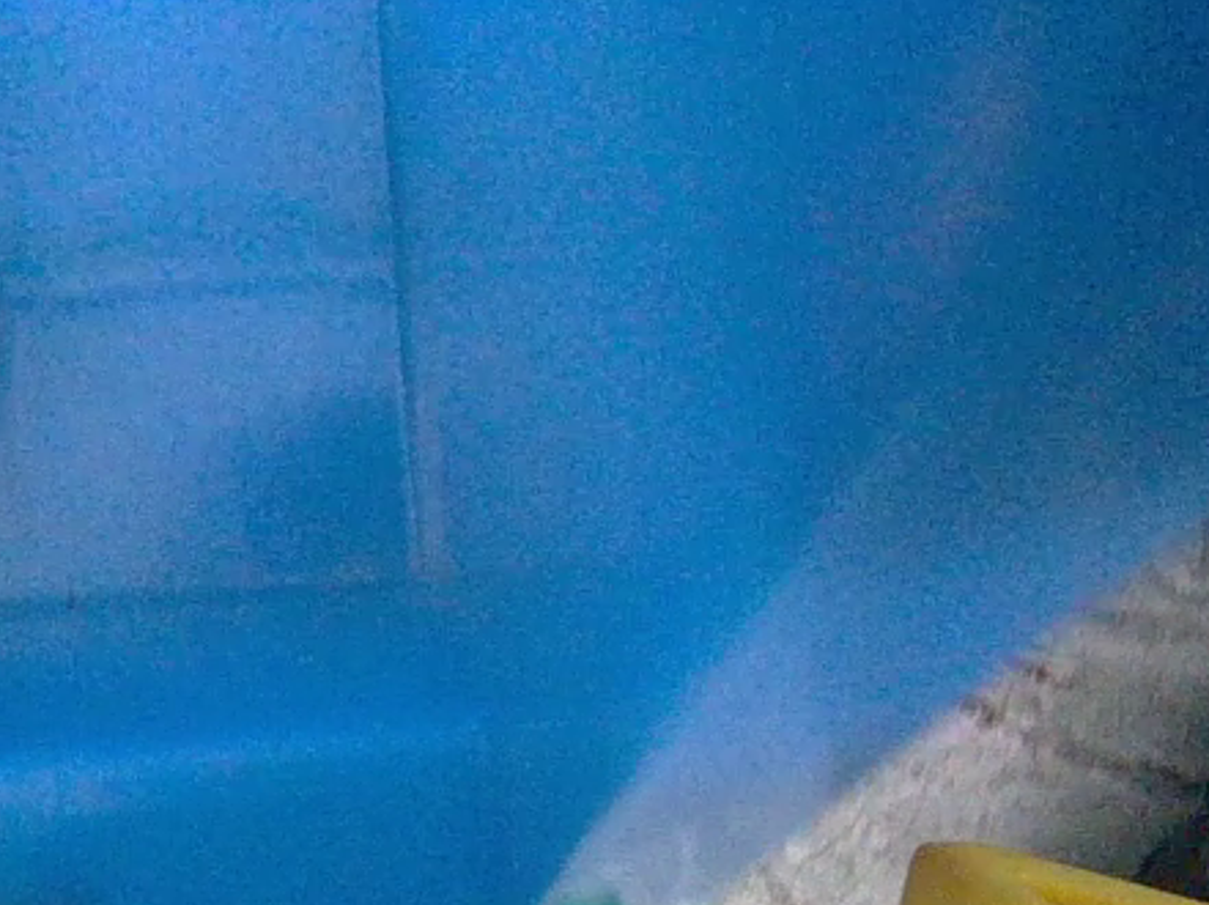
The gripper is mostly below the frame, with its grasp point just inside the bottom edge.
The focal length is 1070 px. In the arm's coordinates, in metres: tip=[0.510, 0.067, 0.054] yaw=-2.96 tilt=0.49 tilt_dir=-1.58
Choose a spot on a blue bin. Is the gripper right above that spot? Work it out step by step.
Blue bin: pixel (560, 316)
Where the gripper would land: (447, 810)
Gap right in the picture ≈ 0.015 m
Gap up in the picture ≈ 0.057 m
Picture right, in the arm's axes = (cos(yaw), sin(yaw)) = (cos(-2.96), sin(-2.96)) = (-0.984, -0.181)
Picture up, in the arm's axes = (-sin(yaw), cos(yaw)) = (0.181, -0.984)
Move = gap right · picture right + gap up · picture up = 0.015 · (-0.984, -0.181) + 0.057 · (0.181, -0.984) = (-0.004, -0.059) m
Target = tip + move = (0.510, 0.067) + (-0.004, -0.059) = (0.506, 0.008) m
Length of the move = √((-0.004)² + (-0.059)²) = 0.059 m
Lined up (within 0.02 m)? 0.059 ≥ 0.02, so no
